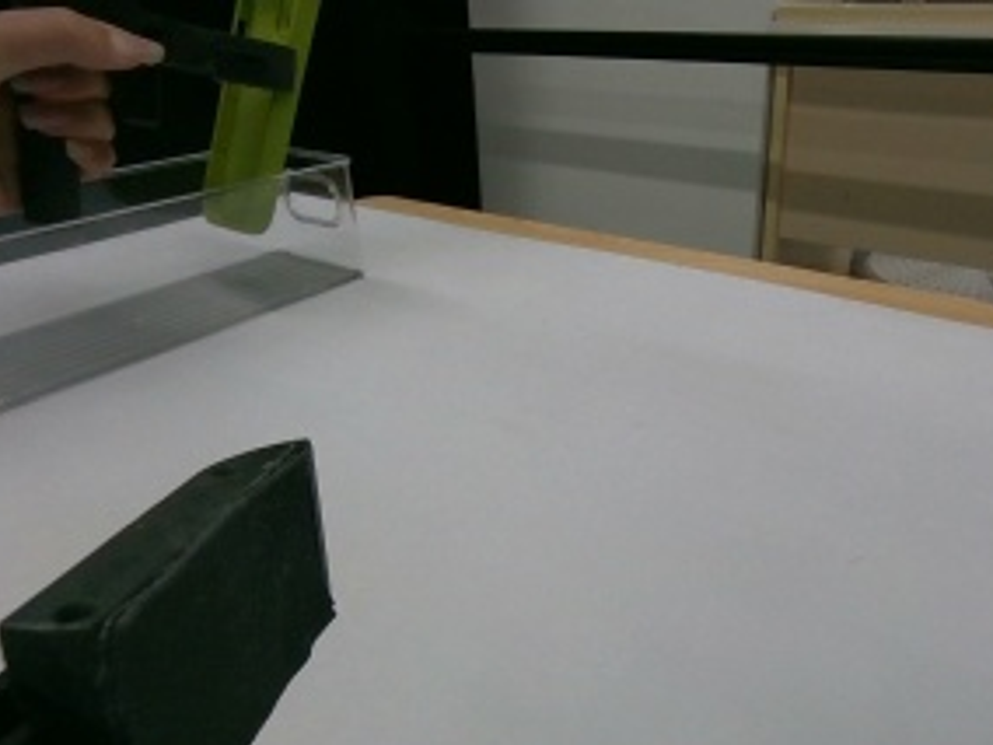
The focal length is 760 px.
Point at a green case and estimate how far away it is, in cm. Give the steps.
Position in the image: (249, 145)
Edges: (220, 104), (292, 119)
Span in pixels = sqrt((292 - 220)**2 + (119 - 104)**2) = 74 px
True span ~ 4.0 cm
Distance from the camera = focal length * true span / span in pixels = 760 * 4.0 / 74 = 41.1 cm
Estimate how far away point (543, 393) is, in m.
0.35
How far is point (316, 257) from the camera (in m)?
0.46
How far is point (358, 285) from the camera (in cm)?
47.6
